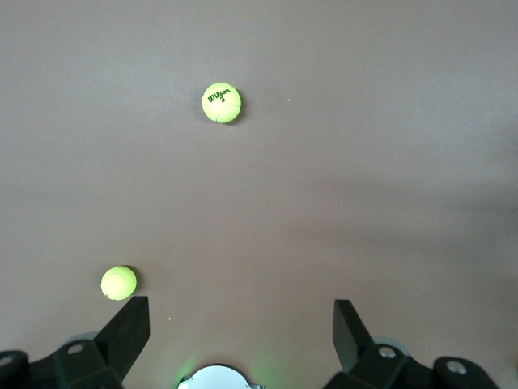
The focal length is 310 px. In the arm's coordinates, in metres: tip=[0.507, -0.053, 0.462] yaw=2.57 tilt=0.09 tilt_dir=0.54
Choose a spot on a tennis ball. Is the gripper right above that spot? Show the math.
Tennis ball: pixel (222, 99)
Where the gripper would land: (266, 188)
Offset right in the picture ≈ -0.070 m
Offset up in the picture ≈ 0.166 m
Picture right, in the arm's axes = (cos(yaw), sin(yaw)) = (cos(2.57), sin(2.57)) = (-0.841, 0.541)
Picture up, in the arm's axes = (-sin(yaw), cos(yaw)) = (-0.541, -0.841)
Move = offset right × picture right + offset up × picture up = -0.070 × (-0.841, 0.541) + 0.166 × (-0.541, -0.841) = (-0.031, -0.177) m
Target = tip + move = (0.507, -0.053) + (-0.031, -0.177) = (0.476, -0.230) m
Length of the move = √((-0.031)² + (-0.177)²) = 0.180 m
Lined up (within 0.02 m)? 0.180 ≥ 0.02, so no
